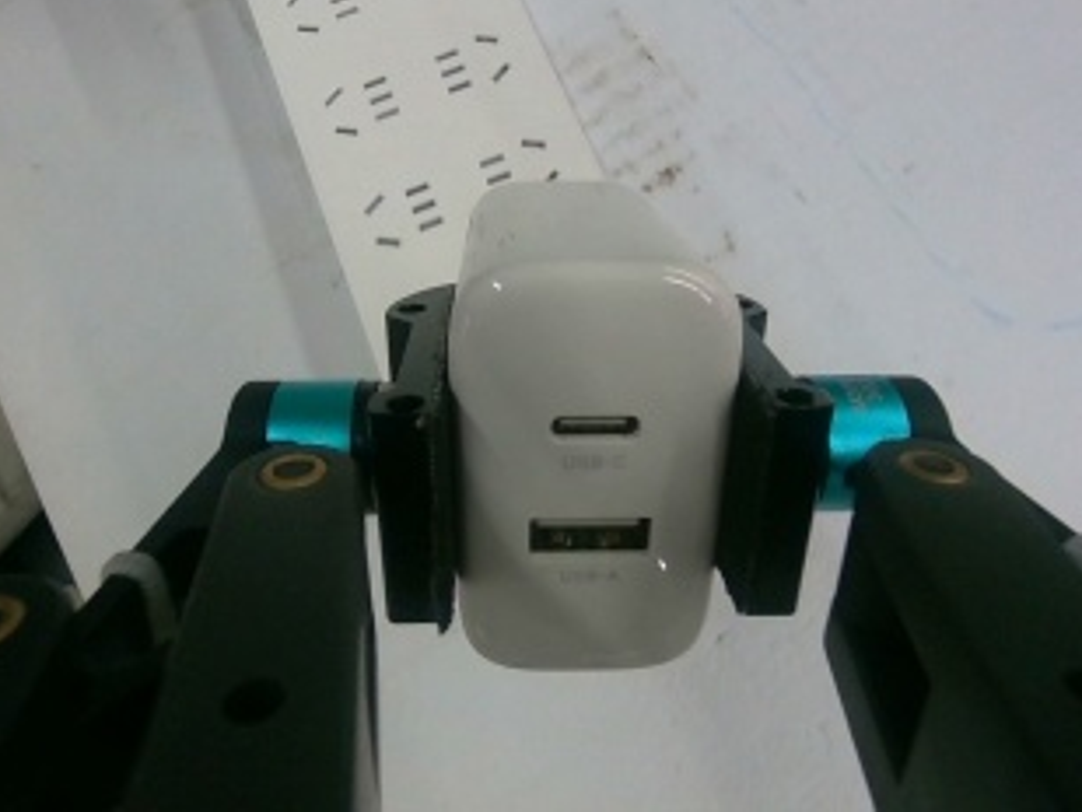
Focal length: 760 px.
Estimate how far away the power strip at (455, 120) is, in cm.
24.3
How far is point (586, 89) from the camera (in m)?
0.278
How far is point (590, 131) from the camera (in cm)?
27.4
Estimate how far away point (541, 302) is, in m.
0.083
